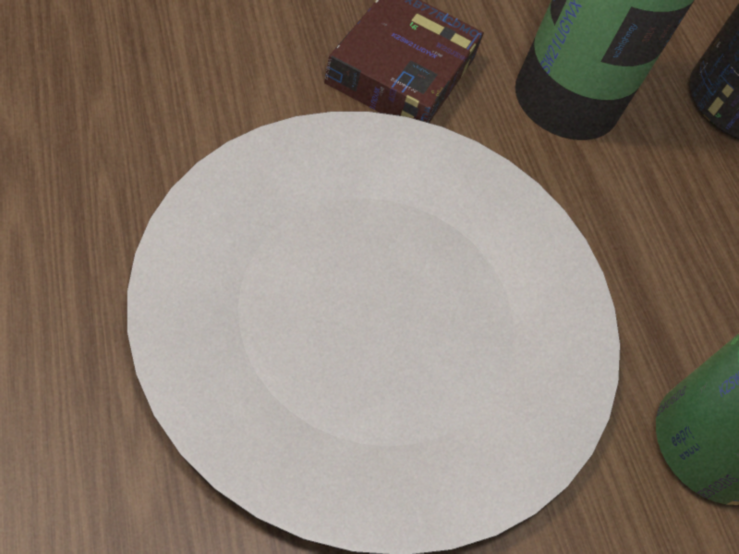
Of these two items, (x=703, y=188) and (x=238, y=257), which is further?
(x=703, y=188)

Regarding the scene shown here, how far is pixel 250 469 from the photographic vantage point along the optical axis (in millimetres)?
401

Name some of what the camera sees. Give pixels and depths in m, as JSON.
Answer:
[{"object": "box", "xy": [403, 58], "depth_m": 0.543}]

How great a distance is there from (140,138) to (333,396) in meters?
0.199

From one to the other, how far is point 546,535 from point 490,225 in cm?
18.2

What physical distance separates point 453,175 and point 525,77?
0.100 m

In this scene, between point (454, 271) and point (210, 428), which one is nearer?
point (210, 428)

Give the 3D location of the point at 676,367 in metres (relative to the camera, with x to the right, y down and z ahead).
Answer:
(0.178, 0.052, 0.490)

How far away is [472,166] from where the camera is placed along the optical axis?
0.522 meters

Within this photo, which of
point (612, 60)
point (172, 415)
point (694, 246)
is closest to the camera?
point (172, 415)

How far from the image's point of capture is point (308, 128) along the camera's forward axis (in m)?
0.512

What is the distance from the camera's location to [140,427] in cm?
41.7

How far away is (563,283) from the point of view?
1.609ft

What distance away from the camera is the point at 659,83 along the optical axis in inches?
24.10

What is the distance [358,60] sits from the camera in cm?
53.5

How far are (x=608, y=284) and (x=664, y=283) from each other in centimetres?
3.8

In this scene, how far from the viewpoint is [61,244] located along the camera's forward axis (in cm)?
46.1

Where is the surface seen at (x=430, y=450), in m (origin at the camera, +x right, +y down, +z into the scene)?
(0.031, 0.088, 0.431)
